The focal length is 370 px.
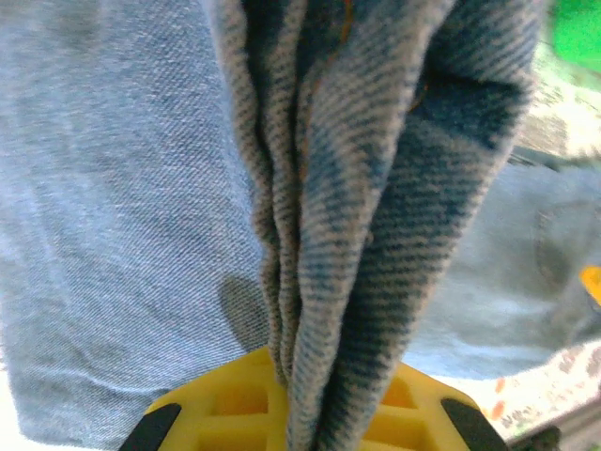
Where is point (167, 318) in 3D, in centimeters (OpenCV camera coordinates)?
(-5.4, 3.7, 14.5)

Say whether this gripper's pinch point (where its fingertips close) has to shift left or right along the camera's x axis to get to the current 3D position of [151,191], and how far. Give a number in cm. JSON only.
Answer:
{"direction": "left", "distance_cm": 5.8}

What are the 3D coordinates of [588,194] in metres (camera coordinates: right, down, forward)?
(0.388, -0.044, 0.493)

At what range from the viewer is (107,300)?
142 mm

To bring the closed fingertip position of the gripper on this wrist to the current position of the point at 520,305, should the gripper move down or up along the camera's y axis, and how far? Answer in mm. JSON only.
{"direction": "down", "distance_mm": 53}

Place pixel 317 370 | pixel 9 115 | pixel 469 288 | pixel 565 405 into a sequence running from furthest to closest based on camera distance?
pixel 565 405
pixel 469 288
pixel 9 115
pixel 317 370

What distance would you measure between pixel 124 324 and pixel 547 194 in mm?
503

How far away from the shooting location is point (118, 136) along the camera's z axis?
130 millimetres

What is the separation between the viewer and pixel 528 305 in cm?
40.1

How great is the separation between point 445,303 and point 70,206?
1.086 ft

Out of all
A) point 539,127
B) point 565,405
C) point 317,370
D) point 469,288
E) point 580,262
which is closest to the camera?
point 317,370

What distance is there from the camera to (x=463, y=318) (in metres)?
0.36

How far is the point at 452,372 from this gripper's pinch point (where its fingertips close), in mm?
337

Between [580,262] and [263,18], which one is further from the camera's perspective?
[580,262]

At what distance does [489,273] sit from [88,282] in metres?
0.38

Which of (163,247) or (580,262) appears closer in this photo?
(163,247)

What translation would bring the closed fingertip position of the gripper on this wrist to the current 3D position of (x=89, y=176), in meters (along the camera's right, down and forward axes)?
(-0.080, -0.053, 0.038)

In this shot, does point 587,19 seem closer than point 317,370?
No

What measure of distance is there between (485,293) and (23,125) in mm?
396

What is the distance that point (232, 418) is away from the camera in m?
0.06

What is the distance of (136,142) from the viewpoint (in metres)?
0.13

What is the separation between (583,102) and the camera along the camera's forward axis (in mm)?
468

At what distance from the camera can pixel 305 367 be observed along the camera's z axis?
0.06 metres

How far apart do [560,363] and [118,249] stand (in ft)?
2.15

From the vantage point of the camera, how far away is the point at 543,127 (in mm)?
435

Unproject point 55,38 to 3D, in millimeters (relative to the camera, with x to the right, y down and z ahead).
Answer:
(-85, -64, 124)

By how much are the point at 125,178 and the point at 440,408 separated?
123 millimetres
